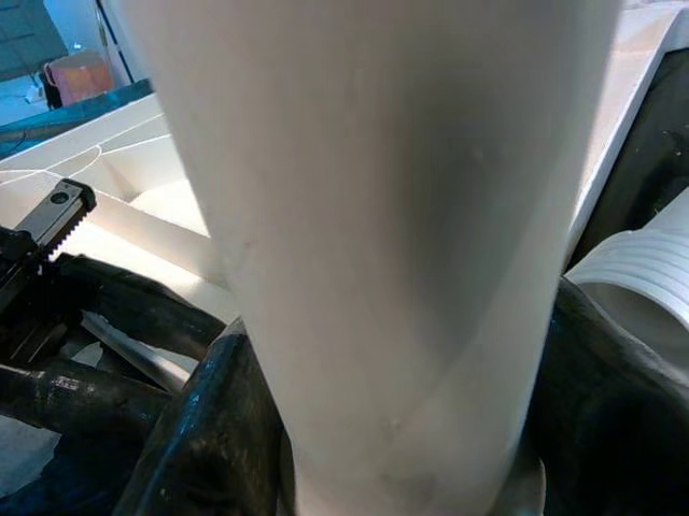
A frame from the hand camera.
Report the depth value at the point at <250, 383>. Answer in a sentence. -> Its depth is about 6.1 cm.
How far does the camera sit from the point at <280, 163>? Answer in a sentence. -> That's 4.9 cm.
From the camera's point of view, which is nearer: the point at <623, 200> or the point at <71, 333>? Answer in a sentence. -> The closer one is the point at <71, 333>.
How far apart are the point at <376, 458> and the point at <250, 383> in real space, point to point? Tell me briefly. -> Looks like 2.0 cm.
